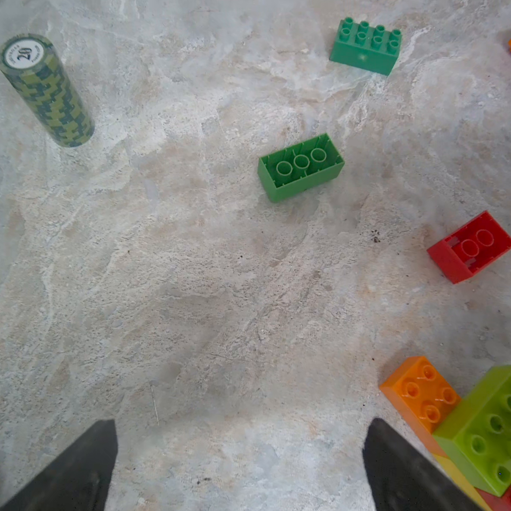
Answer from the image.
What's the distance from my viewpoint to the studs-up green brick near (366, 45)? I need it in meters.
Somewhere near 0.281 meters.

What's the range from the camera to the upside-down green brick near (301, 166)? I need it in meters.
About 0.242 meters.

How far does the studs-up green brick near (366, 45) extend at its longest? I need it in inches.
Estimated 2.5 inches.

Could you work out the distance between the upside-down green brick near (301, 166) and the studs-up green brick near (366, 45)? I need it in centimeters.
roughly 14.7 centimeters

